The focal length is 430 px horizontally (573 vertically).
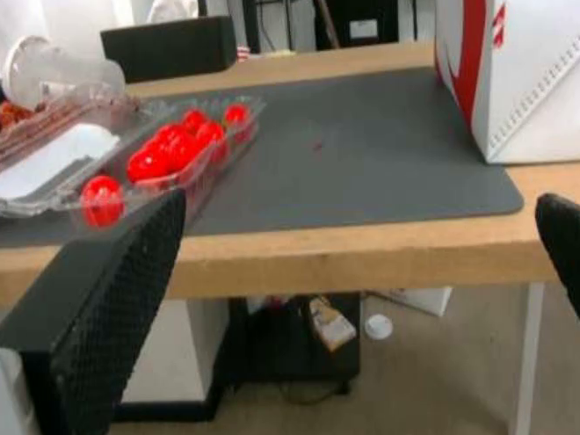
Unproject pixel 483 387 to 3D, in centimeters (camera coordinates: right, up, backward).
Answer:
(54.7, -36.0, -117.9)

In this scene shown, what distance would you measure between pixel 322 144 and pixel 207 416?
1.00 meters

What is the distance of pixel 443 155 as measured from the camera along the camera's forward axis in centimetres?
33.3

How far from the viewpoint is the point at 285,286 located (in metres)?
0.26

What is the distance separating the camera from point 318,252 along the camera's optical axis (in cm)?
25.2

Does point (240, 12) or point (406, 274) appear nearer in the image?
point (406, 274)

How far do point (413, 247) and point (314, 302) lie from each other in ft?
3.90

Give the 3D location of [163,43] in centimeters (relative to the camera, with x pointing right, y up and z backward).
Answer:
(-23.4, 24.5, -80.5)

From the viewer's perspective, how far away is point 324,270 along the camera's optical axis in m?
0.25

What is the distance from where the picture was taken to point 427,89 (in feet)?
1.66

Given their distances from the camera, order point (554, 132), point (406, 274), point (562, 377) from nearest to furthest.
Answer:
point (406, 274)
point (554, 132)
point (562, 377)

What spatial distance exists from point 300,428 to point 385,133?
3.029ft

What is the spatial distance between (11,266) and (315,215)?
0.684 feet

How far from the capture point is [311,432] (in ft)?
3.81

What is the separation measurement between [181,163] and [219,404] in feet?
3.39

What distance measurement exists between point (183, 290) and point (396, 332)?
121.9 centimetres

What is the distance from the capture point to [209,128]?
1.232ft

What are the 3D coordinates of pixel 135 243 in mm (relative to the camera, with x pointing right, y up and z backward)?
(-34, -4, -99)

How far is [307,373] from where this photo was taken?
49.19 inches

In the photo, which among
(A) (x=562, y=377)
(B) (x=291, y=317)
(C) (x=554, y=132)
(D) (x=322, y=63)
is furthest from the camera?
(B) (x=291, y=317)

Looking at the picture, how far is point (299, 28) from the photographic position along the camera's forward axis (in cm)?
212.8

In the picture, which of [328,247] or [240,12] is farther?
[240,12]
